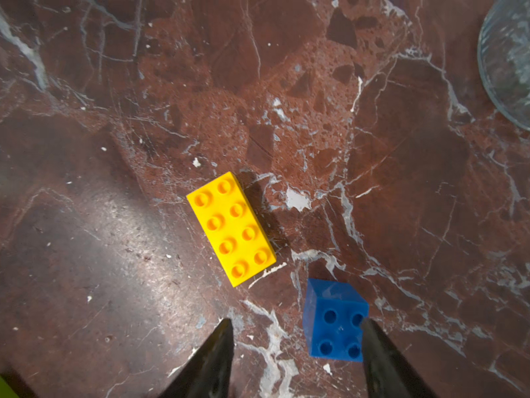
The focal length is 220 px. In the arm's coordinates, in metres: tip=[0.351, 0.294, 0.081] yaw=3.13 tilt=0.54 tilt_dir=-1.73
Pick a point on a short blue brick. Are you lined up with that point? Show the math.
Short blue brick: pixel (335, 308)
Where the gripper would land: (289, 281)
Error right in the image ≈ 0.024 m
Error up in the image ≈ -0.005 m
Image right, in the arm's axes = (cos(yaw), sin(yaw)) = (cos(3.13), sin(3.13)) = (-1.000, 0.012)
Image up, in the arm's axes = (-sin(yaw), cos(yaw)) = (-0.012, -1.000)
Move = error right × image right + error up × image up = 0.024 × (-1.000, 0.012) + (-0.005) × (-0.012, -1.000) = (-0.024, 0.005) m
Target = tip + move = (0.351, 0.294) + (-0.024, 0.005) = (0.327, 0.299) m
Distance to move = √((-0.024)² + 0.005²) = 0.025 m
Lined up (within 0.02 m)? 0.025 ≥ 0.02, so no
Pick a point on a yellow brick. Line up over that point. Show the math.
Yellow brick: pixel (220, 205)
Where the gripper would land: (289, 281)
Error right in the image ≈ -0.047 m
Error up in the image ≈ 0.051 m
Image right, in the arm's axes = (cos(yaw), sin(yaw)) = (cos(3.13), sin(3.13)) = (-1.000, 0.012)
Image up, in the arm's axes = (-sin(yaw), cos(yaw)) = (-0.012, -1.000)
Move = error right × image right + error up × image up = -0.047 × (-1.000, 0.012) + 0.051 × (-0.012, -1.000) = (0.046, -0.052) m
Target = tip + move = (0.351, 0.294) + (0.046, -0.052) = (0.397, 0.242) m
Distance to move = √(0.046² + (-0.052)²) = 0.069 m
Lined up before the move (within 0.02 m)? 0.069 ≥ 0.02, so no
